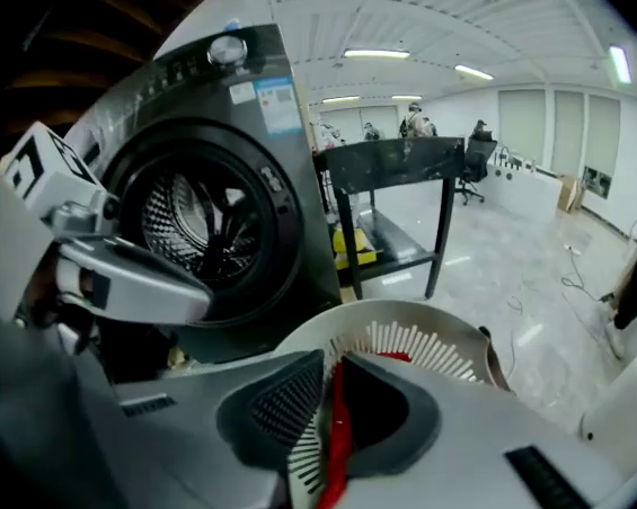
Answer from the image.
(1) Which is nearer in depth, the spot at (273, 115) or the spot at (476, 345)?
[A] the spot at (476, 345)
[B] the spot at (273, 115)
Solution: A
